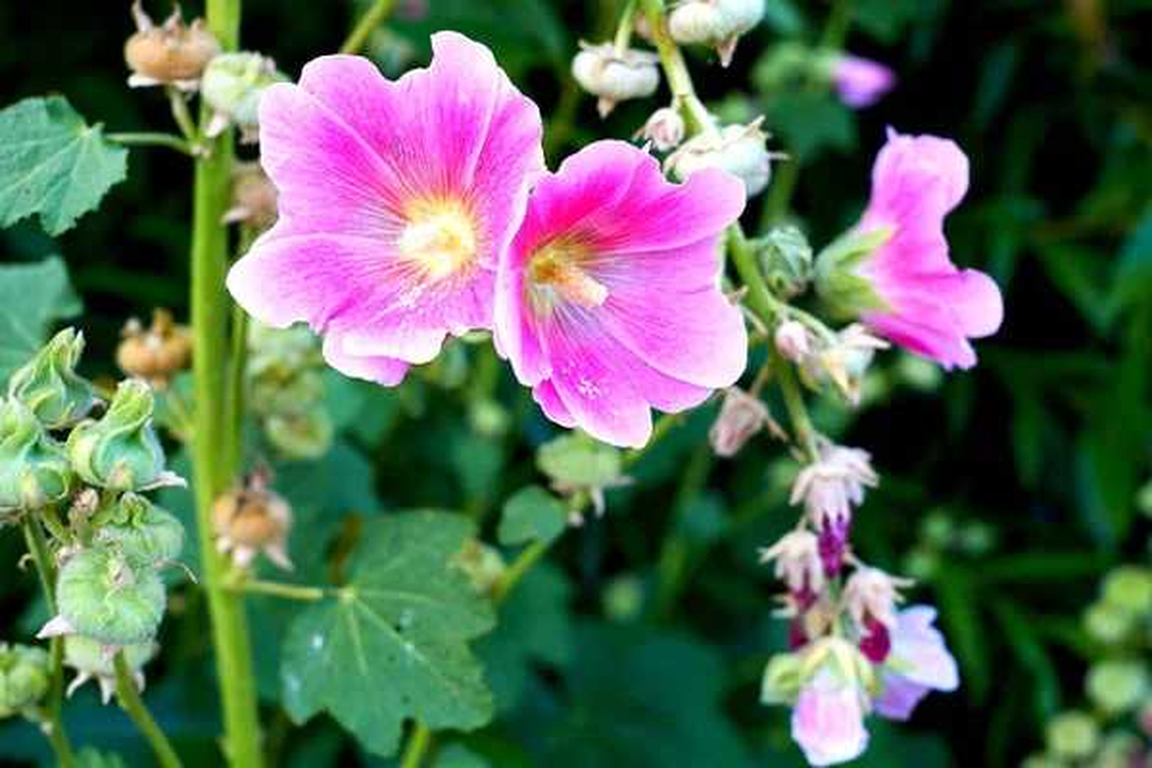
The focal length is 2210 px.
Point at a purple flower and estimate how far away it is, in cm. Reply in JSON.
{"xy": [390, 202], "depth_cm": 57.2}
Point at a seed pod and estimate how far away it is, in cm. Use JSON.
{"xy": [154, 350], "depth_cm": 65.7}
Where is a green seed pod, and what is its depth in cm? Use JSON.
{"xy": [120, 444], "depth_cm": 51.7}
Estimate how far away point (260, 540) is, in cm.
64.4
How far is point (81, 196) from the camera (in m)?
0.60
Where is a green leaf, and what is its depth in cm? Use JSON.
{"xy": [394, 636], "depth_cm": 66.1}
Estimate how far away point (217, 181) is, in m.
0.63
